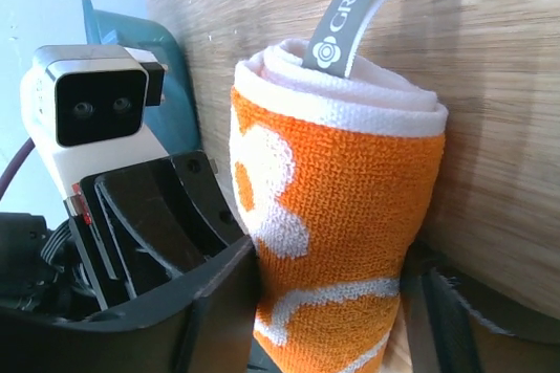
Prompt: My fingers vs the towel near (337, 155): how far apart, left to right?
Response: Right: 0.1 inches

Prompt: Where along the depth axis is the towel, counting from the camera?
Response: 4.0 inches

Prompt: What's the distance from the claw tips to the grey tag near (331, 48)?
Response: 2.9 inches

